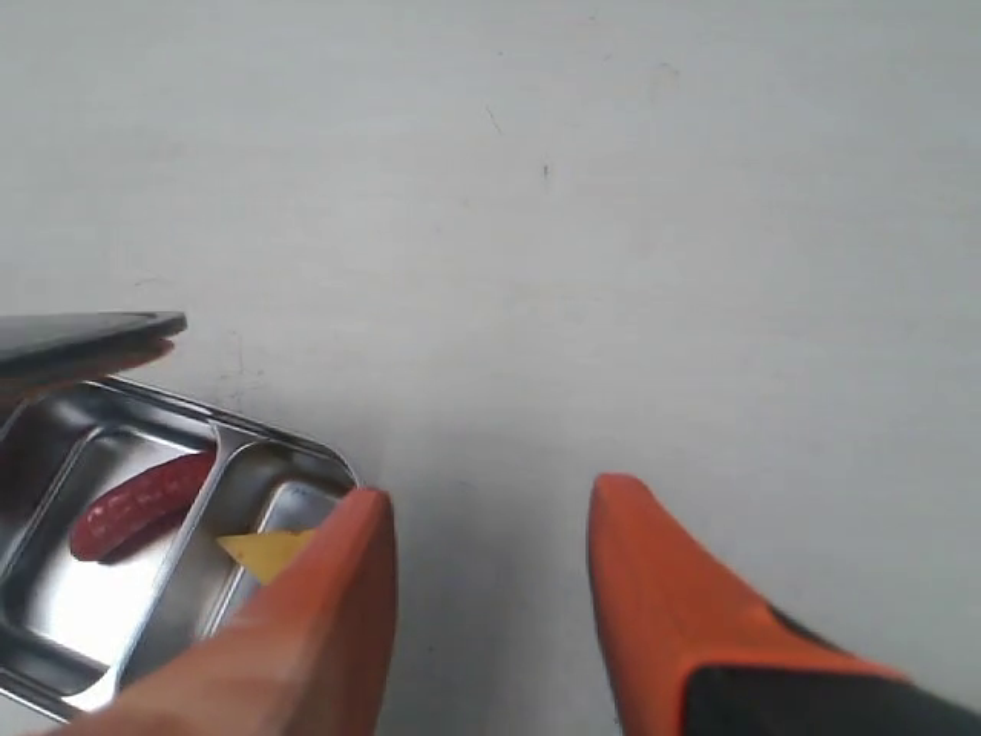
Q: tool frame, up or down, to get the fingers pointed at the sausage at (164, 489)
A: down
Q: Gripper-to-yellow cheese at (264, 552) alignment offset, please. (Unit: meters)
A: left by 0.121m, down by 0.182m
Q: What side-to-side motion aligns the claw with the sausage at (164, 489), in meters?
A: left by 0.178m
